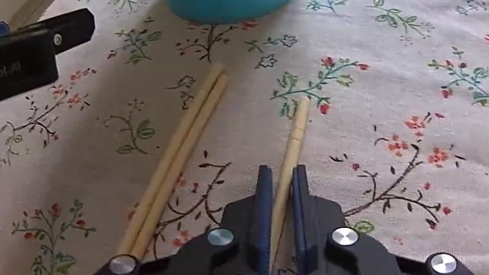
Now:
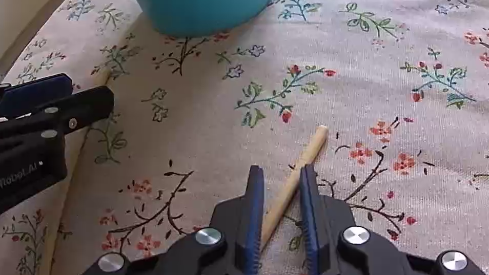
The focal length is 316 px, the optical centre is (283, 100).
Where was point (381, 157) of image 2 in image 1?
[416, 151]
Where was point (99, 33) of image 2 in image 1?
[114, 15]
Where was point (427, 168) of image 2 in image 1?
[458, 161]
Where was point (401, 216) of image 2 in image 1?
[438, 207]
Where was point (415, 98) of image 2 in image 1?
[444, 94]
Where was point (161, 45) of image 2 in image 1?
[184, 31]
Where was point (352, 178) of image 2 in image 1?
[392, 170]
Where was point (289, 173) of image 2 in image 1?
[330, 165]
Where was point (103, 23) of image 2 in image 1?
[118, 6]
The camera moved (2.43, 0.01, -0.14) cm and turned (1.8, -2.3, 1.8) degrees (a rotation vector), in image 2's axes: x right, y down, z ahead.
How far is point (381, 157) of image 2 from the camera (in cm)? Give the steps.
In image 1: (416, 151)
Lens distortion: too large to triangulate
Depth by eye: about 13.2 cm
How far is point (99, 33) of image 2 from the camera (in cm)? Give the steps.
In image 1: (114, 15)
Lens distortion: too large to triangulate
Depth by eye: about 21.0 cm
